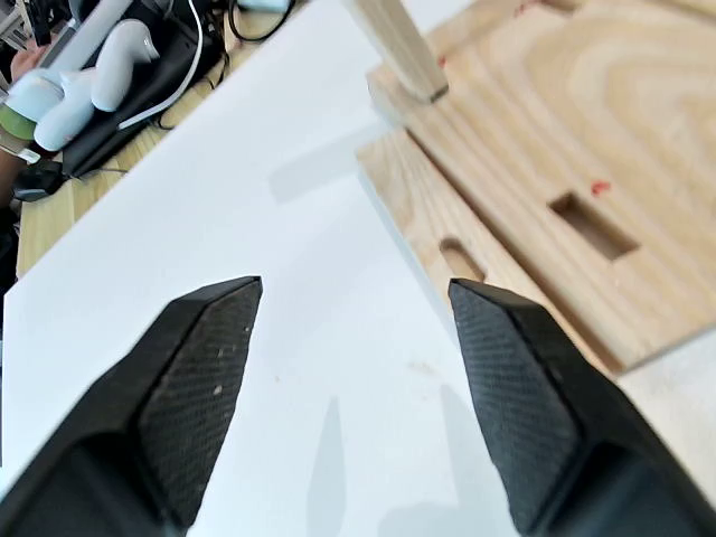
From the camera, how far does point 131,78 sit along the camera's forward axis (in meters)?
0.452

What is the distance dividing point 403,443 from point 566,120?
17.3 cm

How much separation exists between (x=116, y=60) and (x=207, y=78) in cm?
12.9

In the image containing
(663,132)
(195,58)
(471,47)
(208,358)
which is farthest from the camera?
(195,58)

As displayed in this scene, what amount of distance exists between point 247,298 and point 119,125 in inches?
19.56

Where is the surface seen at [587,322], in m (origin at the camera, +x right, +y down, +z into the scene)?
(0.087, 0.017, 0.128)

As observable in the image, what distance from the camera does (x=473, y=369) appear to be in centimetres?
8.7

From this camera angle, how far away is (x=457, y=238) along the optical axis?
0.544 ft

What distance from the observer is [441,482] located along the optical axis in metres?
0.144

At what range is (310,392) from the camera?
0.188 m

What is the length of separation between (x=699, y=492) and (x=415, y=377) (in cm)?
12.6

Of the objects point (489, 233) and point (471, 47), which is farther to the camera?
point (471, 47)

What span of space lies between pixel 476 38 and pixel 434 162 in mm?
97

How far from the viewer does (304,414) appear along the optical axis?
0.602 ft

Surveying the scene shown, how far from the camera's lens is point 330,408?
179 mm

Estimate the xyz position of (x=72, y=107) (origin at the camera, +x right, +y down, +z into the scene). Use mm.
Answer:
(-375, -224, 446)

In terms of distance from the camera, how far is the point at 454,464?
0.145 meters

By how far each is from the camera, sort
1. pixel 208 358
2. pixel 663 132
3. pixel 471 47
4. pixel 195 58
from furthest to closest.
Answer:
pixel 195 58 > pixel 471 47 > pixel 663 132 > pixel 208 358

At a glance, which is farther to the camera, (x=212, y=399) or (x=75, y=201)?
(x=75, y=201)

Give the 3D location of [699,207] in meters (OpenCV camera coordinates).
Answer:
(0.127, -0.026, 0.124)

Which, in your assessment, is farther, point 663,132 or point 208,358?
point 663,132

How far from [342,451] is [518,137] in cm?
18.1

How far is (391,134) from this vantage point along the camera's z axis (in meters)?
0.215
